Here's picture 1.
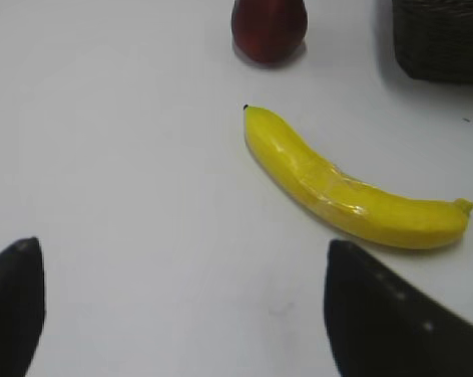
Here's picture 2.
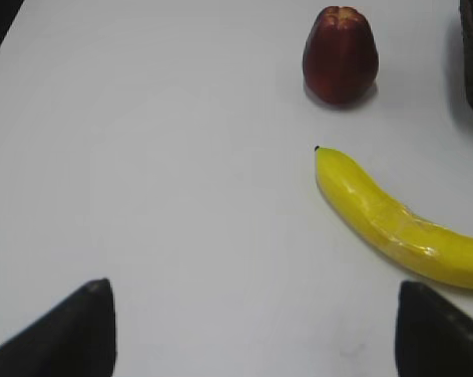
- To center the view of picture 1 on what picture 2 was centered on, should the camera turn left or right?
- left
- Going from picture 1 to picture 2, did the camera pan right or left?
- left
